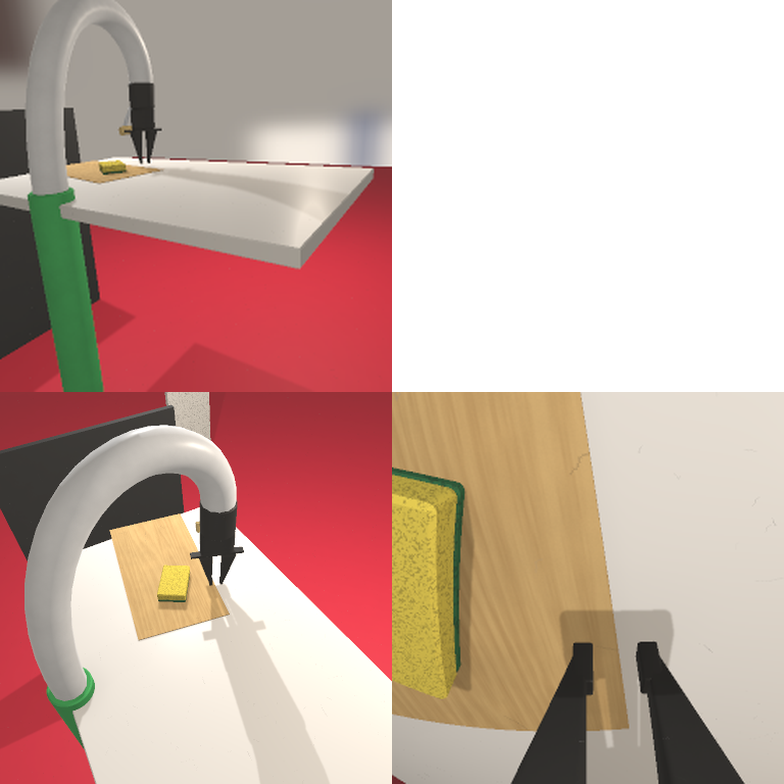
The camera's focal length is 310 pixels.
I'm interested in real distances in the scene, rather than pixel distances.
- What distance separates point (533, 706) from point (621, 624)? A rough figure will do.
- Roughly 0.08 metres.
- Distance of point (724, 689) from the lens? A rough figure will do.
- Roughly 0.16 metres.
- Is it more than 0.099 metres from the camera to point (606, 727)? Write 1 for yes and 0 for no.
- 1
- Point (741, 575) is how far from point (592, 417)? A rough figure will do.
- Roughly 0.09 metres.
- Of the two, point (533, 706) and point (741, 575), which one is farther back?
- Point (533, 706).
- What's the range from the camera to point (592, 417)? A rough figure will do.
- Roughly 0.09 metres.
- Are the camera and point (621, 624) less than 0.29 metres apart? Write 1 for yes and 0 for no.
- 1
